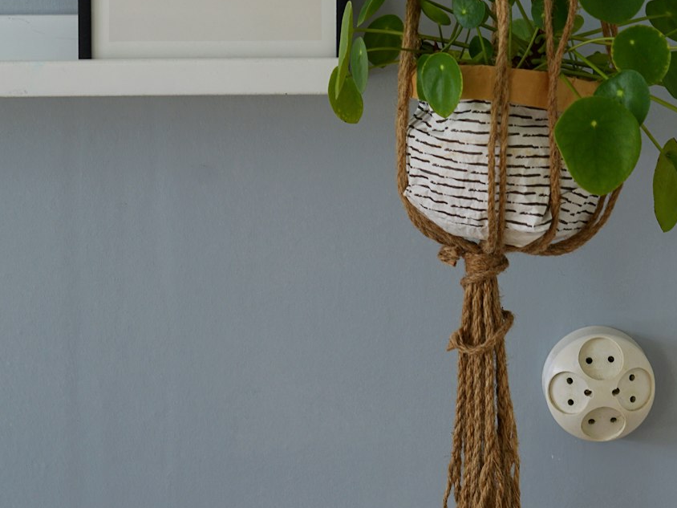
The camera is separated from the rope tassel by 120 cm.
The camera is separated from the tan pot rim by 112 cm.
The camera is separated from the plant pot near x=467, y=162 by 113 cm.
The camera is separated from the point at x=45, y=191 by 140 cm.
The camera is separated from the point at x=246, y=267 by 140 cm.
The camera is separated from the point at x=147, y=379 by 141 cm.
